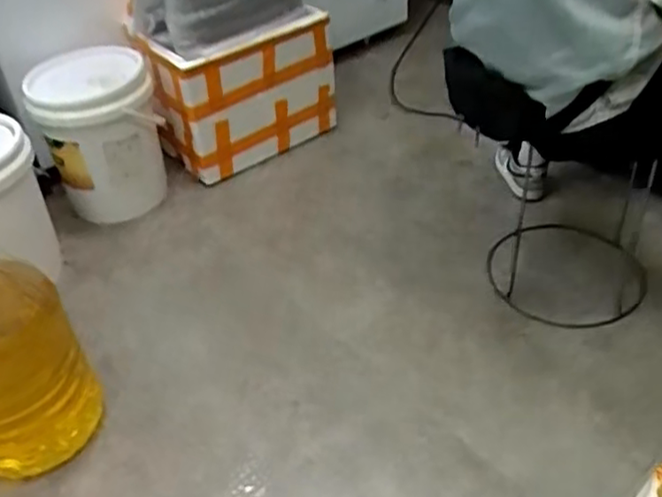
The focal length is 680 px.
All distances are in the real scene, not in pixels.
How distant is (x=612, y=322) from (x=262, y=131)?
1.02 m

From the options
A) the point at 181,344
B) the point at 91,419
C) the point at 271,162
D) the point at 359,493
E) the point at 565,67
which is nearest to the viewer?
the point at 565,67

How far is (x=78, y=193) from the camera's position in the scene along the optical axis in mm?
1727

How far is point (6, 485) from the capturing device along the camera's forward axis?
4.021 ft

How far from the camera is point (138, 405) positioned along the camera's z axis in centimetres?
133.6

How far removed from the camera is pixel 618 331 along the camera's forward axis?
4.523ft

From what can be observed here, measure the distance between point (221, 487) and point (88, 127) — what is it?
870 mm

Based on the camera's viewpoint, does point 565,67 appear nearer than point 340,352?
Yes

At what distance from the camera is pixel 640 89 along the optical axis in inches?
40.04

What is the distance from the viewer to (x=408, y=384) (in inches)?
52.64

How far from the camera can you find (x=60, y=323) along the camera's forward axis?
1228 mm

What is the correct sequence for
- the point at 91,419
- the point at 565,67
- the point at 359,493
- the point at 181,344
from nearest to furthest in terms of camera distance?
the point at 565,67 < the point at 359,493 < the point at 91,419 < the point at 181,344

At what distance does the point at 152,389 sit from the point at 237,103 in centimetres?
83.2

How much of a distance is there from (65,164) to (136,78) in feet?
0.94

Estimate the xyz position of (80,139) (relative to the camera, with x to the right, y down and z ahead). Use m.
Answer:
(-0.584, -0.254, 1.596)

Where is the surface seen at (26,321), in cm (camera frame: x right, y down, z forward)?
(-51.3, 12.2, 115.8)

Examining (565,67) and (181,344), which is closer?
(565,67)

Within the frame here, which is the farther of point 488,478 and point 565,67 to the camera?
point 488,478

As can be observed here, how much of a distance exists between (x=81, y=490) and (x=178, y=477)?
177mm

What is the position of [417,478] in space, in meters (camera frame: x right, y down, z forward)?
(0.153, 0.407, 1.212)

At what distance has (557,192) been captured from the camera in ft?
5.53

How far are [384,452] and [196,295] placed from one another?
0.55m

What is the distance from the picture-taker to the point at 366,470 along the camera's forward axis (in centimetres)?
122.1
